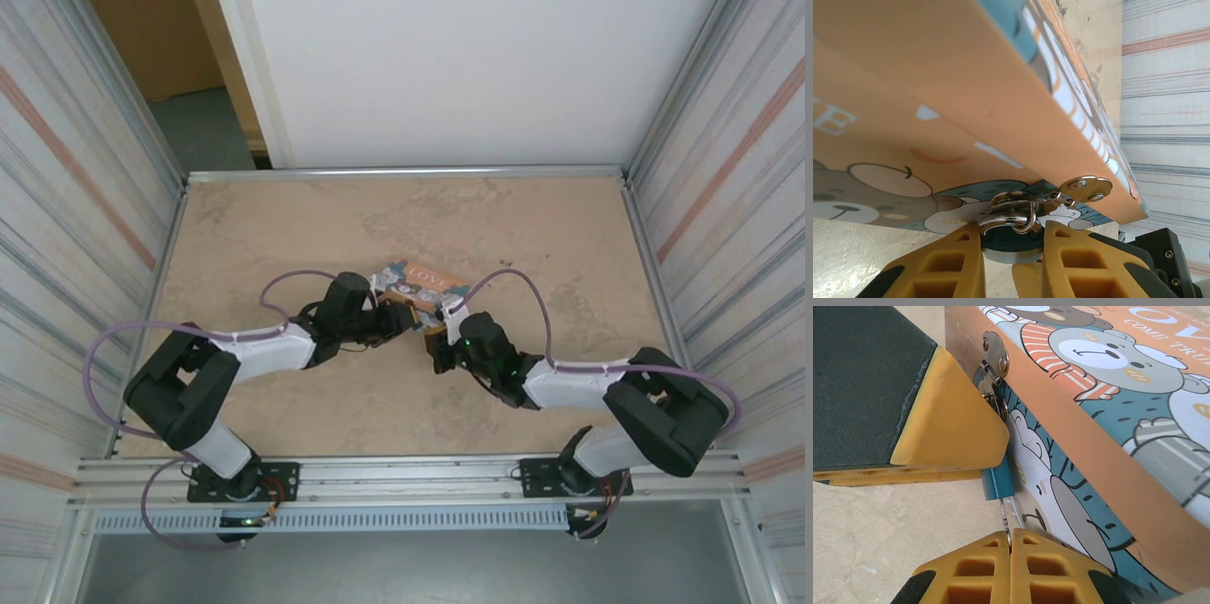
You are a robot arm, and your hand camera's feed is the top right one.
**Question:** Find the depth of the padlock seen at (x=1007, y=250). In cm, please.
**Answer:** Its depth is about 8.4 centimeters.

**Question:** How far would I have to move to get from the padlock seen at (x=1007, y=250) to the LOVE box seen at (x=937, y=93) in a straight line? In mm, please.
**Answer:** Around 65 millimeters.

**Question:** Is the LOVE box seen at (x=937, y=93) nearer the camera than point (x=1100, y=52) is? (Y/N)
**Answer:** Y

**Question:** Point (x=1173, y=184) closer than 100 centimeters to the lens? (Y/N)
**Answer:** Y

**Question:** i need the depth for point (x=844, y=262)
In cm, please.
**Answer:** Depth: 12.0 centimeters.

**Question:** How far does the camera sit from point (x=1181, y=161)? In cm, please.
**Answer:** The depth is 55.6 centimeters.

